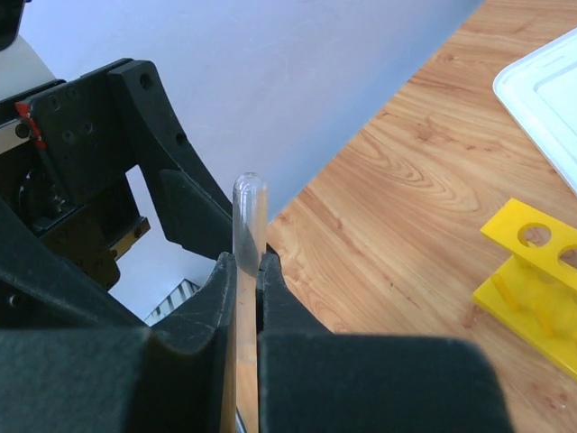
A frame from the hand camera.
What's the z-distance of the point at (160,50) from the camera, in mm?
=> 484 mm
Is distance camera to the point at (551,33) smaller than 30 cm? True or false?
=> false
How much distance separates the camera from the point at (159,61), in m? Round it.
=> 0.49 m
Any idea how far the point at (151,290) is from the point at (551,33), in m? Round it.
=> 0.70 m
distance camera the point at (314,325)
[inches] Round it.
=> 3 in
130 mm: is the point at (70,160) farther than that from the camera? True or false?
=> true
